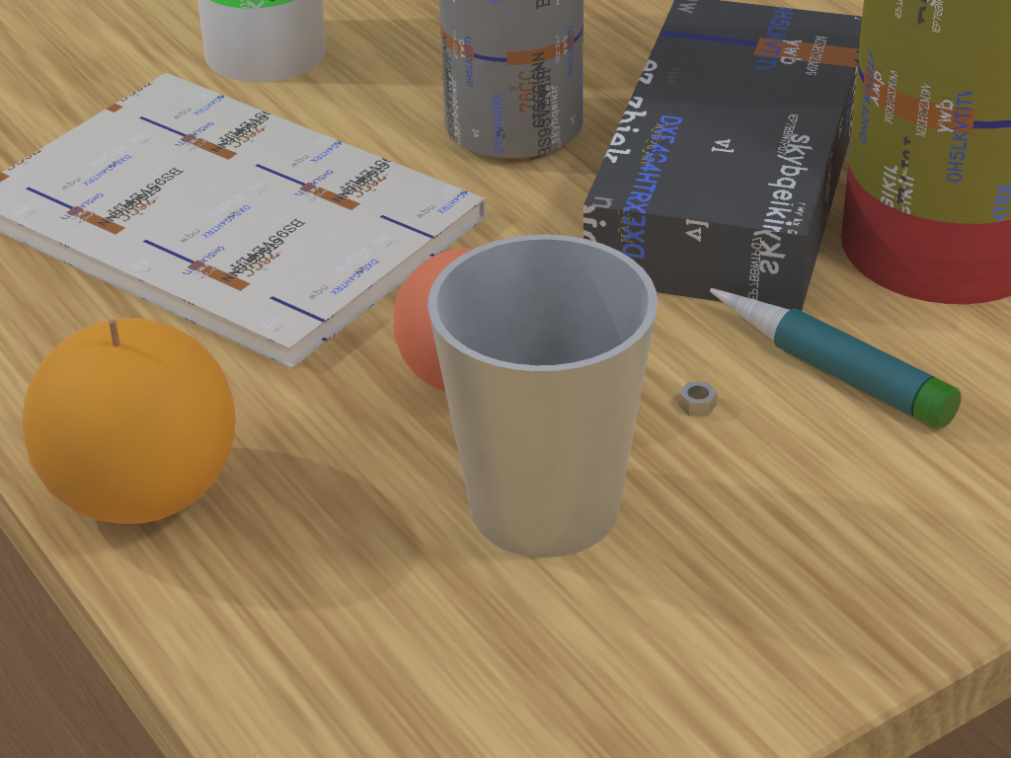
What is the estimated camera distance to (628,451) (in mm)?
732

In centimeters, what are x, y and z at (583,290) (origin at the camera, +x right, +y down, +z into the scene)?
(2.8, -3.1, 73.9)

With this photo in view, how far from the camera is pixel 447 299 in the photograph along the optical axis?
2.360ft

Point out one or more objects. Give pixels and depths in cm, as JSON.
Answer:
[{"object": "nut", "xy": [698, 399], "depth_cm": 81.0}, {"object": "marker", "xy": [851, 360], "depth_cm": 80.4}]

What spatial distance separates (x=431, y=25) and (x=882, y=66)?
30.3cm

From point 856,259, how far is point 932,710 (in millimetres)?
240

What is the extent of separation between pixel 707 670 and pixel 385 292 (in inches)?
9.68

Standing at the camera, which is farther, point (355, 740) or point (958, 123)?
point (958, 123)

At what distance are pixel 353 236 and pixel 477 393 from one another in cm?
20.9

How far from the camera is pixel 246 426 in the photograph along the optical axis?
0.803 m

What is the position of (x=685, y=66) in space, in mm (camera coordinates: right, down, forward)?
(80, -140, 930)

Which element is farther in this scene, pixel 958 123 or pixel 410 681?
pixel 958 123

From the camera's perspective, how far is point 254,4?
97.9cm

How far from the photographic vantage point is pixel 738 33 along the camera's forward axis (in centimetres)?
95.3

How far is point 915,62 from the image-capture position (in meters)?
0.796

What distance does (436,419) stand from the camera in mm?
804

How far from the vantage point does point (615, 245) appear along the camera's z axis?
85.5cm
